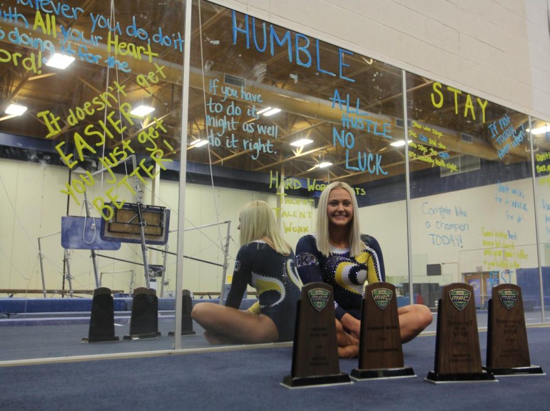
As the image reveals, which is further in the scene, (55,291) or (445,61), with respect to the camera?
(445,61)

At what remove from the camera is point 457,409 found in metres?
1.38

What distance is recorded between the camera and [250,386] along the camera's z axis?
5.49ft

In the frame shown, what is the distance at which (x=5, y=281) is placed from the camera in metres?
2.12

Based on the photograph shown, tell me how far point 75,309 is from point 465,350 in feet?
5.83

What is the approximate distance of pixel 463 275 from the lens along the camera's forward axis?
13.9 feet

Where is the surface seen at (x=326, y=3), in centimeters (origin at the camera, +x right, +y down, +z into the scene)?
(38, -149, 362)

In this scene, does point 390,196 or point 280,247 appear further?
point 390,196

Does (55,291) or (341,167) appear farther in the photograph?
(341,167)

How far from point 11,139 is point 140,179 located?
0.62m

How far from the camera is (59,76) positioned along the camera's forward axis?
2348mm

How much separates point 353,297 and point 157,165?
125 centimetres

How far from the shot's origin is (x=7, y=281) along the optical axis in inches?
84.0

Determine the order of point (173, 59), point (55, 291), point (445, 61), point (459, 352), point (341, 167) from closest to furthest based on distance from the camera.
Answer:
point (459, 352) < point (55, 291) < point (173, 59) < point (341, 167) < point (445, 61)

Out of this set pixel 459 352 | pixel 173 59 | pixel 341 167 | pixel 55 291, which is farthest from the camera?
pixel 341 167

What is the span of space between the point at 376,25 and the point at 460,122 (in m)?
1.22

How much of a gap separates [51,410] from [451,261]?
3.55m

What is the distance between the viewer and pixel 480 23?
15.5 feet

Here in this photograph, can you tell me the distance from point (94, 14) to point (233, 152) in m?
1.03

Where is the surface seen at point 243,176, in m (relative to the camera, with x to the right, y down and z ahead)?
(-0.19, -0.18, 2.96)

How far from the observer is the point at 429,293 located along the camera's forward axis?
4.04 meters

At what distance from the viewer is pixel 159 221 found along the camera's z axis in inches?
104

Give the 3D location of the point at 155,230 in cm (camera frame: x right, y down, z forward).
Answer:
(-64, 13, 263)
